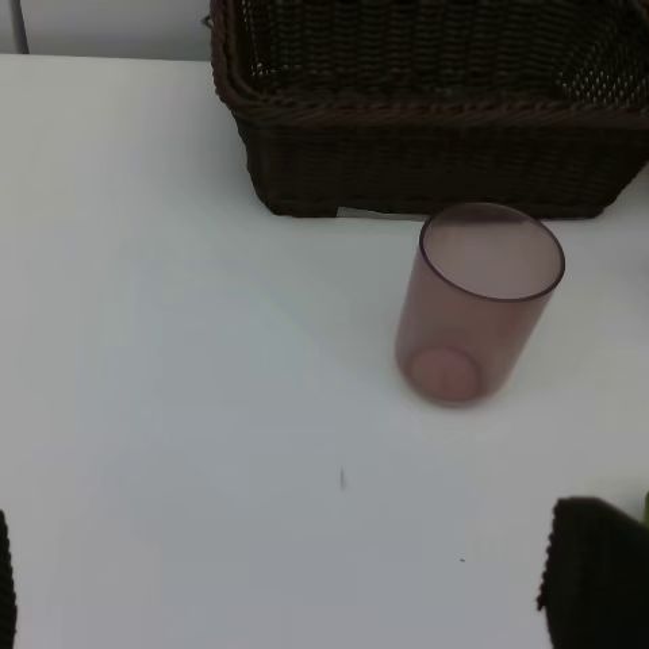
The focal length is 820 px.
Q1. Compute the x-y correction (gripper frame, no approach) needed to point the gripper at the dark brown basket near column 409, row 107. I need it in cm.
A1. 8.3 cm right and 1.0 cm up.

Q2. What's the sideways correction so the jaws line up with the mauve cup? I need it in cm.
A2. 11.8 cm right.

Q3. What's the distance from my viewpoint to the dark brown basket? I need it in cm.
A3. 45.7 cm.

